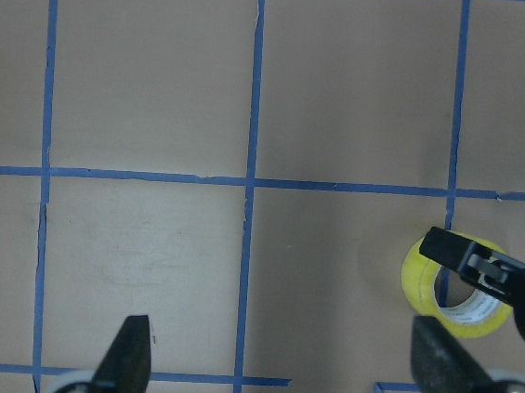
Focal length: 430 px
**Question:** Can you tell me the distance from the gripper's fingers to the tape at 481,313? Roughly is fine.
**Answer:** 422 mm.

